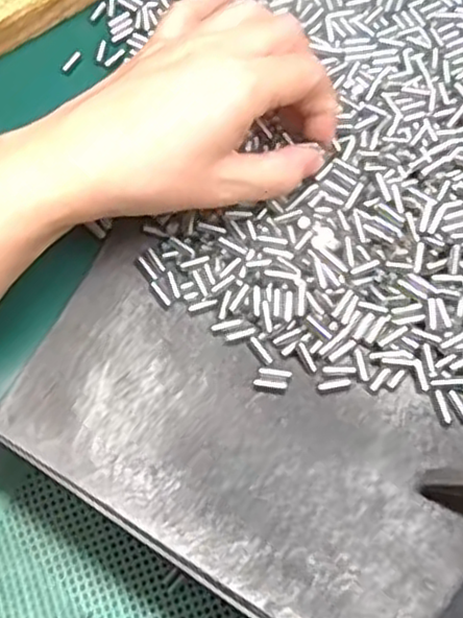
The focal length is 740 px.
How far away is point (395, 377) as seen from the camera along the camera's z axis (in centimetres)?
31.2

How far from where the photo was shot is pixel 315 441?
0.30m

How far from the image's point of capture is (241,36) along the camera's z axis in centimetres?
28.8

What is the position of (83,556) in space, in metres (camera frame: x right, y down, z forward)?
(-0.083, 0.135, 0.423)

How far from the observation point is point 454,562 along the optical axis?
0.29m

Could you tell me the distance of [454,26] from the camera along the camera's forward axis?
0.37 metres

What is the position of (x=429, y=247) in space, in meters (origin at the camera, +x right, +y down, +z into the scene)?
(0.081, -0.027, 0.318)

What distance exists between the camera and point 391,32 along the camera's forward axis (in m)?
0.36

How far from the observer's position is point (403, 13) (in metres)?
0.37

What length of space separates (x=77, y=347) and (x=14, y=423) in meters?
0.04

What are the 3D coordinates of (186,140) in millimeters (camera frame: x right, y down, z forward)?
(-17, -63, 267)

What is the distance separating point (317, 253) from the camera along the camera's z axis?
0.31m

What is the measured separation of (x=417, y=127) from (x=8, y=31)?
0.673 feet

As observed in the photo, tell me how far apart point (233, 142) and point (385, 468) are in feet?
0.45

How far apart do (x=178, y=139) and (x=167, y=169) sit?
0.039 feet

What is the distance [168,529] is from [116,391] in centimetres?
5.6

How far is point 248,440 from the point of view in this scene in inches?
11.97

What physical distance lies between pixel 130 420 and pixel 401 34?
228mm
